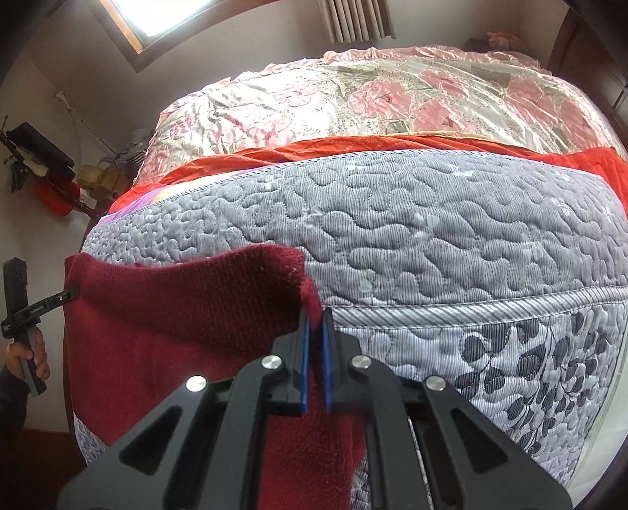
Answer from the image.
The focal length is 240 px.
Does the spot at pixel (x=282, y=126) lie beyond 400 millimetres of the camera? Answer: yes
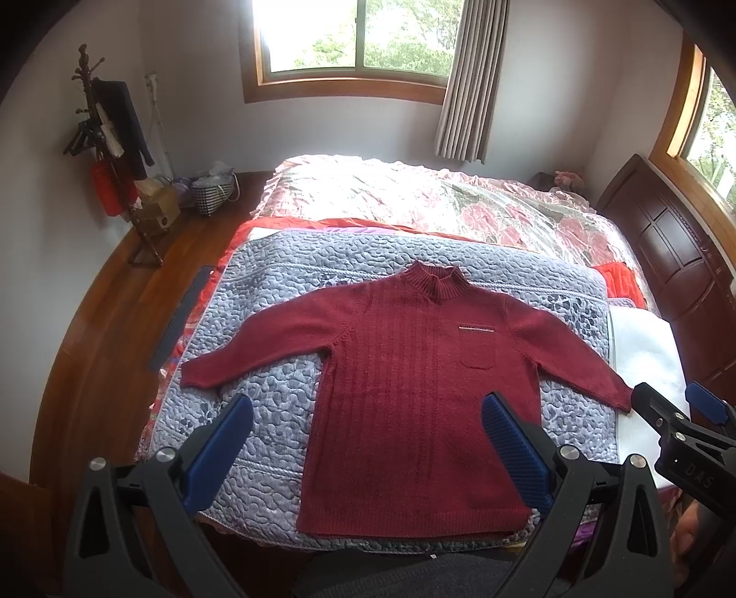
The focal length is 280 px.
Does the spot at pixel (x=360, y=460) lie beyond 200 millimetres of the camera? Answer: yes
